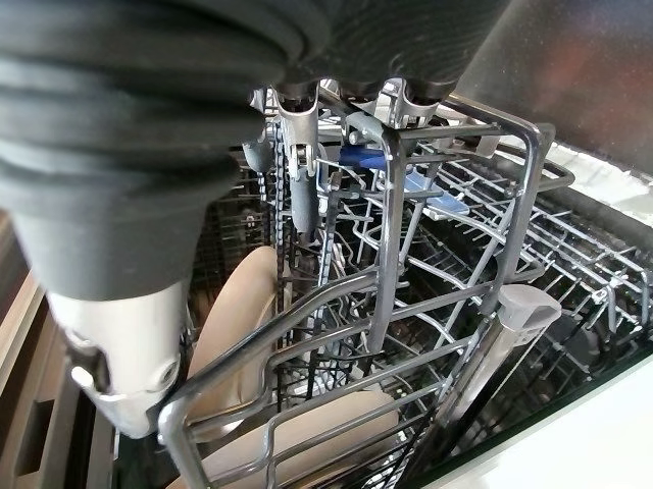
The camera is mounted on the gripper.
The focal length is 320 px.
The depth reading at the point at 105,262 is five centimetres.
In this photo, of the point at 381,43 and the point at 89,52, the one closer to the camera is the point at 89,52.
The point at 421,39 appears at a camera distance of six centimetres.
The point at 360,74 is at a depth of seven centimetres.
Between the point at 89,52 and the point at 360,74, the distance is five centimetres.
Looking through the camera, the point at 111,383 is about seven centimetres away.
